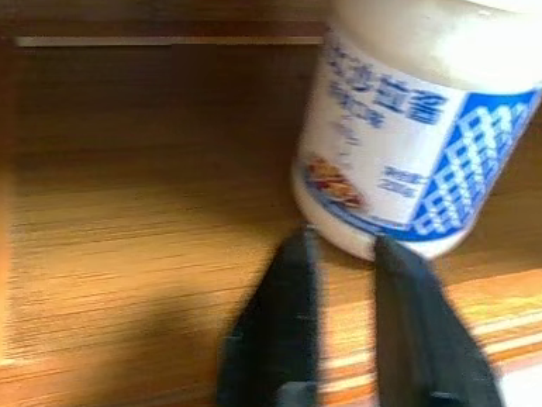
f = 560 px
Could you estimate how far pixel (480, 321) is from the camera? Give it in mm.
Answer: approximately 167 mm
How far is it from pixel (492, 128) over to pixel (114, 265)? Give it in mm.
Answer: approximately 112 mm
Camera distance of pixel (492, 128)? Give it in mm.
Answer: approximately 138 mm
Is pixel (452, 173) farther from the camera than pixel (24, 176)? True or false?
Answer: false
